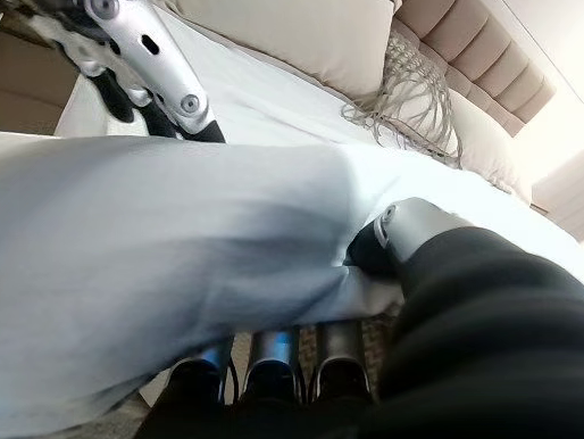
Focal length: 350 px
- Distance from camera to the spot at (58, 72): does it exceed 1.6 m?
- no
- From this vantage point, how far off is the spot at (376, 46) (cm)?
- 93.7 cm
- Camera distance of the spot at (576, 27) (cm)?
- 147.7 cm
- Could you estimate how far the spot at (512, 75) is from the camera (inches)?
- 55.4 in
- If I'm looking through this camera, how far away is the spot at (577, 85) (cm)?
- 174.3 cm
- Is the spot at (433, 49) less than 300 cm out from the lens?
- yes
